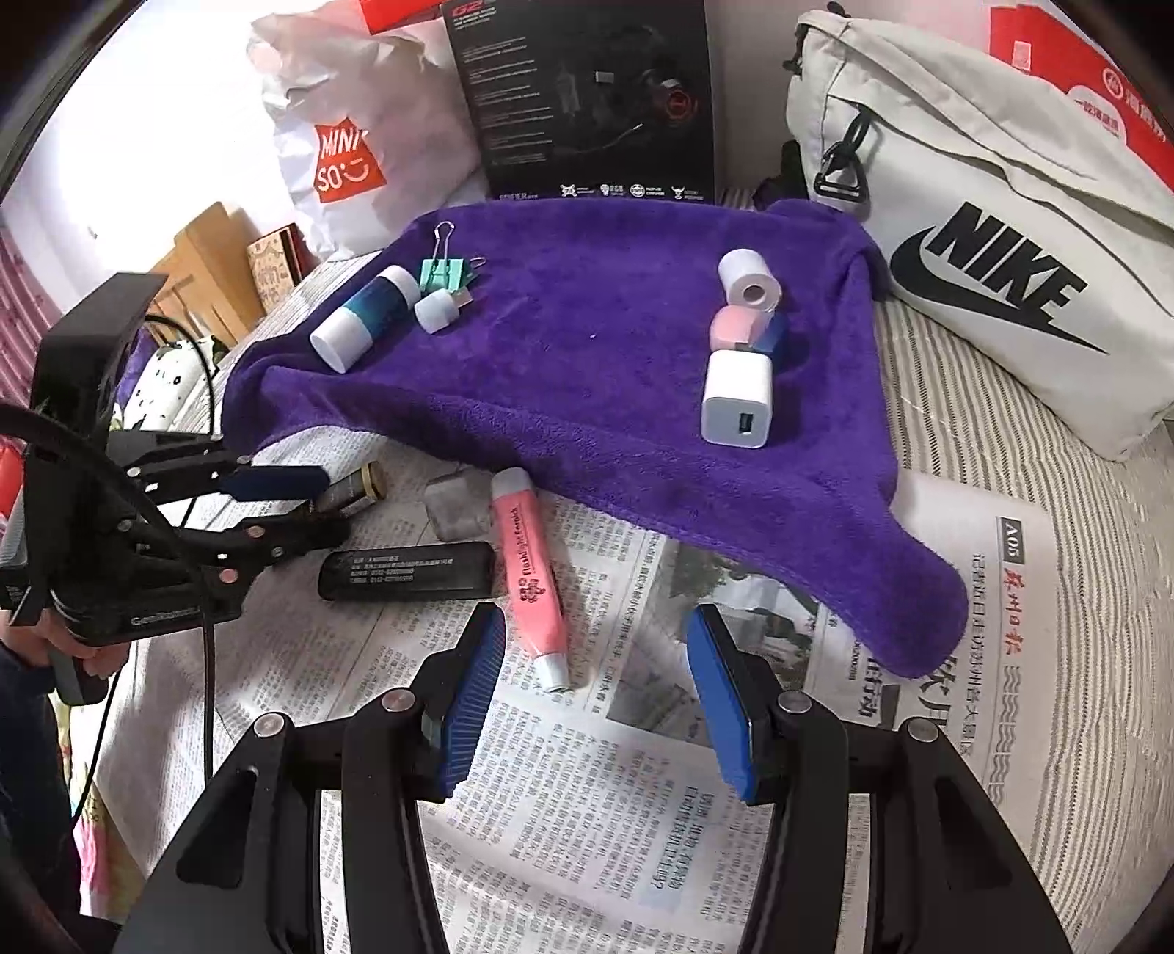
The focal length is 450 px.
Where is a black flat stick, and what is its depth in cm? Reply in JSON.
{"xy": [408, 573], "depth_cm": 15.9}
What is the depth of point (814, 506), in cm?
12.2
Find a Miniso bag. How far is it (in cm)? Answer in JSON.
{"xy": [353, 147], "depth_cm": 24.6}
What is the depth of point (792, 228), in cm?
22.1
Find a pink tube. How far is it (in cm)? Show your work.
Location: (533, 580)
Opposite edges: (506, 586), (554, 575)
Apparent span = √((554 - 506)² + (586 - 575)²) = 49 px
Physical span ≈ 1.7 cm
Distance from the camera = focal length · physical span / apparent span = 450 · 1.7 / 49 = 15.6 cm
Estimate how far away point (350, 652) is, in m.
0.155
